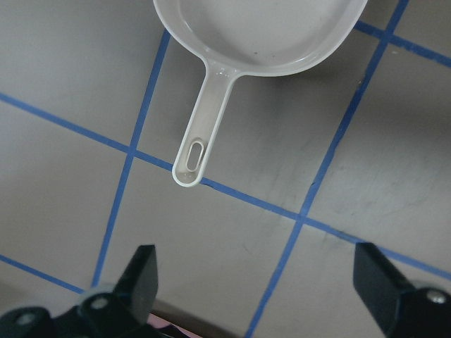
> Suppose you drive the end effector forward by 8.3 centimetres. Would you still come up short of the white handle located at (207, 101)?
Yes
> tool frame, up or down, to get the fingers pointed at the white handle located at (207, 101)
up
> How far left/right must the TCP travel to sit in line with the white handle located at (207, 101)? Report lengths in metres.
0.040 left
